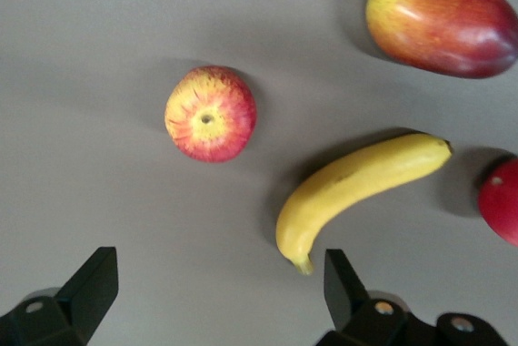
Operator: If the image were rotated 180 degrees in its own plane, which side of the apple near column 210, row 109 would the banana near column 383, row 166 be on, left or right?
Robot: left
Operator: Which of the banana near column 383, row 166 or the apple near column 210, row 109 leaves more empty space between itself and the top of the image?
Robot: the banana
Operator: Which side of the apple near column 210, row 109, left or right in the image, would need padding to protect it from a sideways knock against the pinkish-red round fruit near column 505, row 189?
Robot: right
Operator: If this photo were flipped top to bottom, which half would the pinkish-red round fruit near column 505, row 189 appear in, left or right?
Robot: right
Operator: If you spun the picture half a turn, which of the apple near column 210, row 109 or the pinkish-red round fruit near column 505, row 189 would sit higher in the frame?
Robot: the pinkish-red round fruit
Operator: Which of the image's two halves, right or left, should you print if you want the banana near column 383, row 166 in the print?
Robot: right
